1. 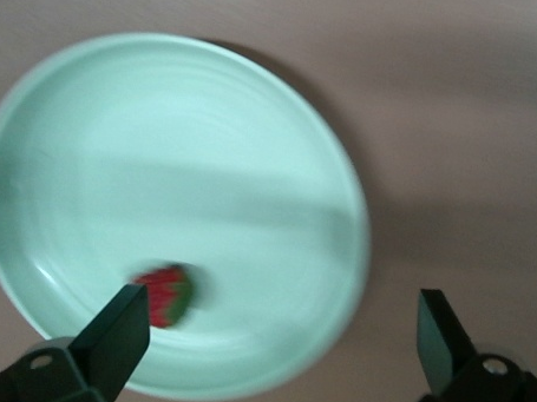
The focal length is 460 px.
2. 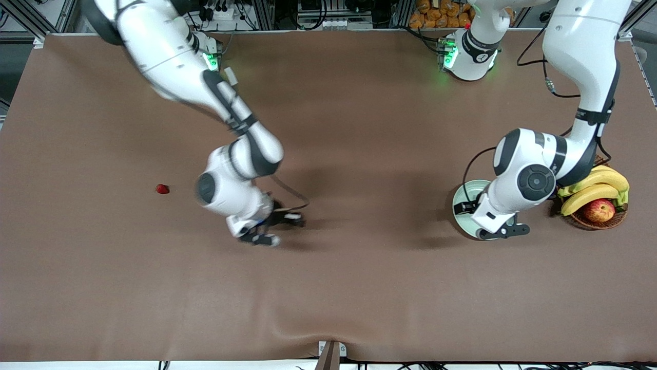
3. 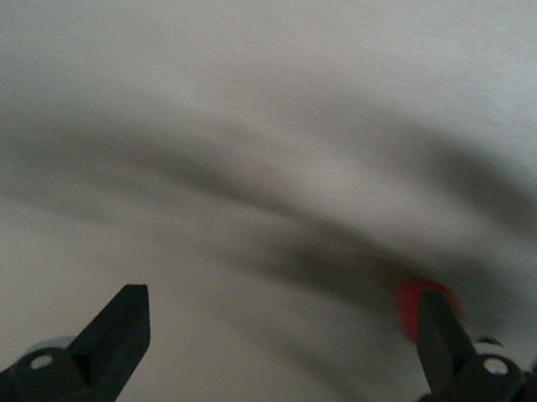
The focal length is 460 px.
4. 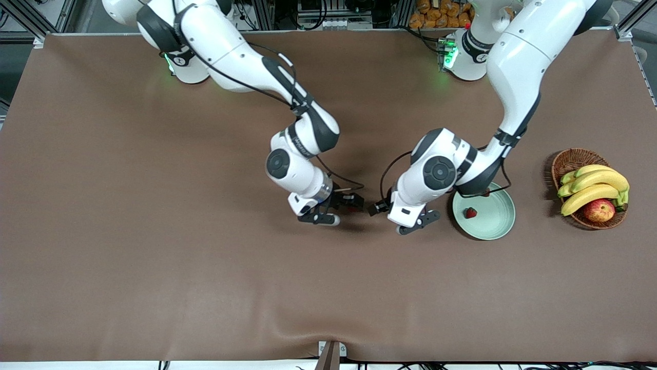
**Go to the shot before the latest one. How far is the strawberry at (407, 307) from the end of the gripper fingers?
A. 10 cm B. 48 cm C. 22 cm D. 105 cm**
A

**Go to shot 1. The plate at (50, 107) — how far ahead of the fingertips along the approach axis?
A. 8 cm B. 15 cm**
A

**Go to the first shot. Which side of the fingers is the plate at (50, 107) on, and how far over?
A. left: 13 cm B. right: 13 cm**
A

